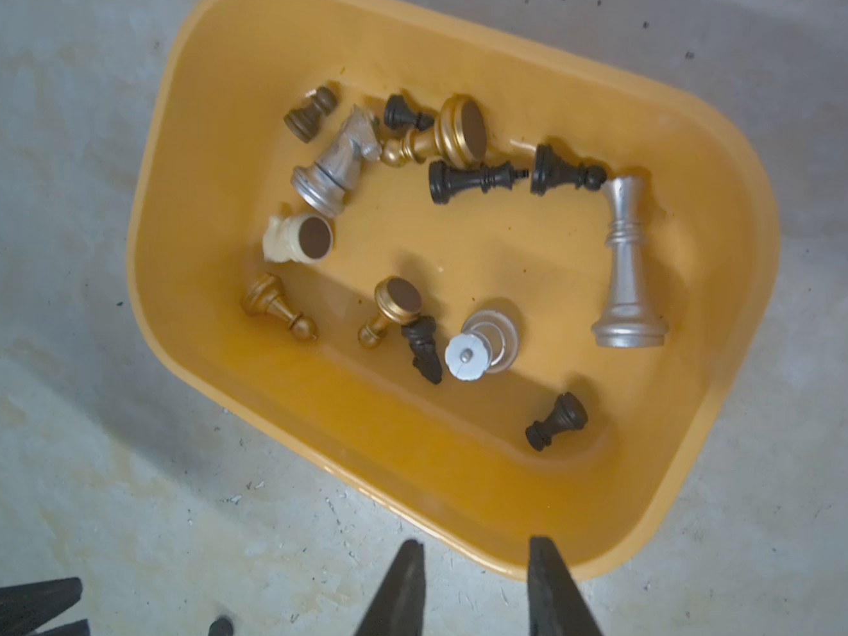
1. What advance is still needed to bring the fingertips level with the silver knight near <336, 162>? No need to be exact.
15 centimeters.
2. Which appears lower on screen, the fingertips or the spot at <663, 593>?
In the image, the spot at <663, 593> appears lower than the fingertips.
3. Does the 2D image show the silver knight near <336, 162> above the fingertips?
Yes.
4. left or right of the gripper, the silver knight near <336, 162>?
Left, I think.
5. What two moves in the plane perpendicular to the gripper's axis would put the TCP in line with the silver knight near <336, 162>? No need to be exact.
Move 7 centimeters to the left and 5 centimeters up.
